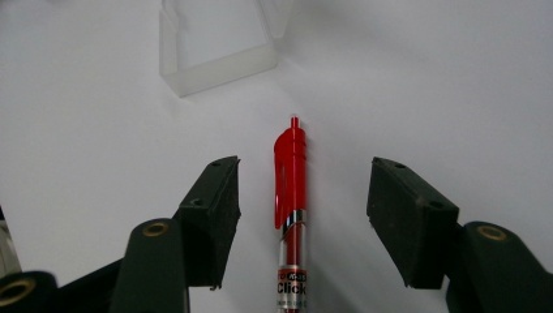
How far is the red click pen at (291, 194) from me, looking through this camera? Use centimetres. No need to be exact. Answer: 13 centimetres
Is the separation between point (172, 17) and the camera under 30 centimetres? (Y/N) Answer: Y
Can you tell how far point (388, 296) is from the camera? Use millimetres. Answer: 110 millimetres
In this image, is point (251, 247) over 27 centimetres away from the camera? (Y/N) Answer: N
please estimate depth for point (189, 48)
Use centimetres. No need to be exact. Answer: 21 centimetres
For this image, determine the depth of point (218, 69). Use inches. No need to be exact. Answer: 7 inches
